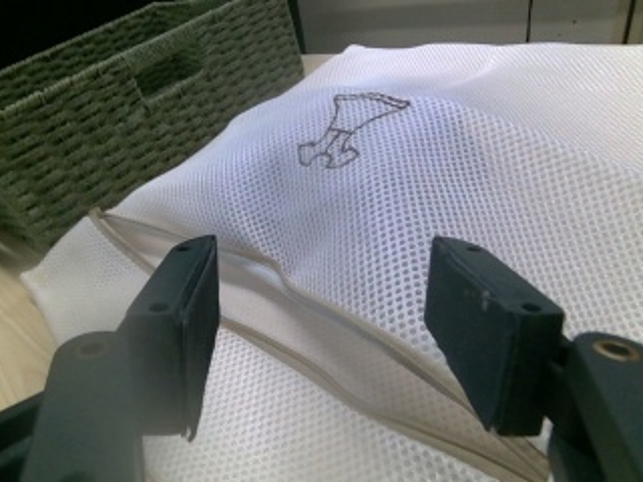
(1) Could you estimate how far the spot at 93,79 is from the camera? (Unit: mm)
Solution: 351
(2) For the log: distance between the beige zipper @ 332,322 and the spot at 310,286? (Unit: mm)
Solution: 22
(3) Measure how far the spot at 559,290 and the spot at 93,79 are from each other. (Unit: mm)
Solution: 368
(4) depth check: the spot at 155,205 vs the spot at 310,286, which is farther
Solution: spot at 155,205
